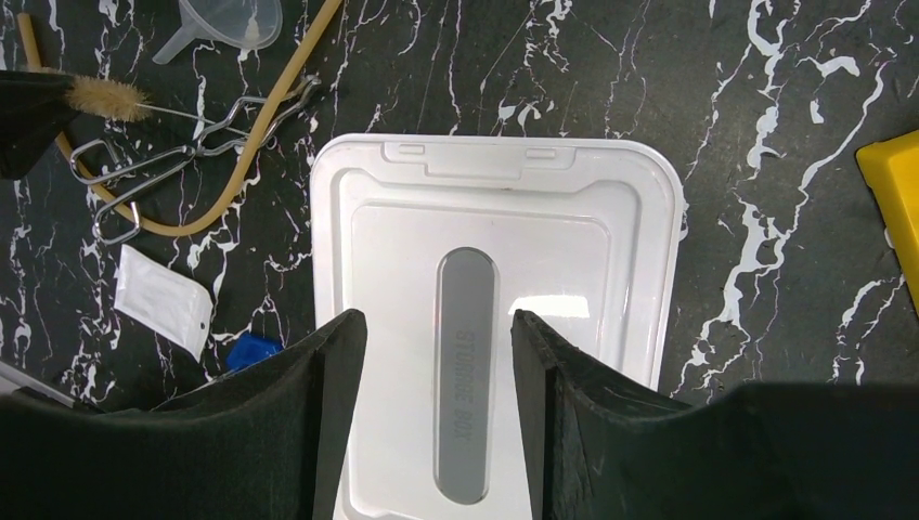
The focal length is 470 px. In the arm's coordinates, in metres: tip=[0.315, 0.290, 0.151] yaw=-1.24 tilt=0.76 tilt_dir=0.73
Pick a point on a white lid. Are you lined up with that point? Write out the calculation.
White lid: at (499, 206)
Going straight down, the gripper lands at: (518, 257)
Offset right in the picture ~ -0.011 m
Offset up in the picture ~ 0.028 m
Picture right, in the arm's axes = (cos(yaw), sin(yaw)) = (cos(-1.24), sin(-1.24)) = (0.325, -0.946)
Picture up, in the arm's axes = (-sin(yaw), cos(yaw)) = (0.946, 0.325)
Move = offset right * picture right + offset up * picture up = -0.011 * (0.325, -0.946) + 0.028 * (0.946, 0.325) = (0.023, 0.020) m
Goal = tip + move = (0.315, 0.290) + (0.023, 0.020) = (0.338, 0.310) m
Length of the move = sqrt(0.023**2 + 0.020**2) = 0.030 m
Lined up (within 0.02 m)? 0.030 >= 0.02, so no
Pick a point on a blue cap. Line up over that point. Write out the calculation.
Blue cap: at (251, 348)
Going straight down, the gripper lands at: (518, 257)
Offset right in the picture ~ -0.202 m
Offset up in the picture ~ -0.080 m
Picture right, in the arm's axes = (cos(yaw), sin(yaw)) = (cos(-1.24), sin(-1.24)) = (0.325, -0.946)
Picture up, in the arm's axes = (-sin(yaw), cos(yaw)) = (0.946, 0.325)
Move = offset right * picture right + offset up * picture up = -0.202 * (0.325, -0.946) + (-0.080) * (0.946, 0.325) = (-0.141, 0.165) m
Goal = tip + move = (0.315, 0.290) + (-0.141, 0.165) = (0.174, 0.455) m
Length of the move = sqrt((-0.141)**2 + 0.165**2) = 0.217 m
Lined up already (within 0.02 m)? 0.217 >= 0.02, so no
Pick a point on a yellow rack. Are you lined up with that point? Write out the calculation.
Yellow rack: at (894, 206)
Going straight down, the gripper lands at: (518, 257)
Offset right in the picture ~ 0.168 m
Offset up in the picture ~ 0.031 m
Picture right, in the arm's axes = (cos(yaw), sin(yaw)) = (cos(-1.24), sin(-1.24)) = (0.325, -0.946)
Picture up, in the arm's axes = (-sin(yaw), cos(yaw)) = (0.946, 0.325)
Move = offset right * picture right + offset up * picture up = 0.168 * (0.325, -0.946) + 0.031 * (0.946, 0.325) = (0.084, -0.149) m
Goal = tip + move = (0.315, 0.290) + (0.084, -0.149) = (0.399, 0.141) m
Length of the move = sqrt(0.084**2 + (-0.149)**2) = 0.171 m
Lined up (within 0.02 m)? 0.171 >= 0.02, so no
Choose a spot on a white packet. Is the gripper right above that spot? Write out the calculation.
White packet: at (163, 299)
Going straight down, the gripper lands at: (518, 257)
Offset right in the picture ~ -0.284 m
Offset up in the picture ~ -0.048 m
Picture right, in the arm's axes = (cos(yaw), sin(yaw)) = (cos(-1.24), sin(-1.24)) = (0.325, -0.946)
Picture up, in the arm's axes = (-sin(yaw), cos(yaw)) = (0.946, 0.325)
Move = offset right * picture right + offset up * picture up = -0.284 * (0.325, -0.946) + (-0.048) * (0.946, 0.325) = (-0.138, 0.253) m
Goal = tip + move = (0.315, 0.290) + (-0.138, 0.253) = (0.177, 0.543) m
Length of the move = sqrt((-0.138)**2 + 0.253**2) = 0.288 m
Lined up (within 0.02 m)? 0.288 >= 0.02, so no
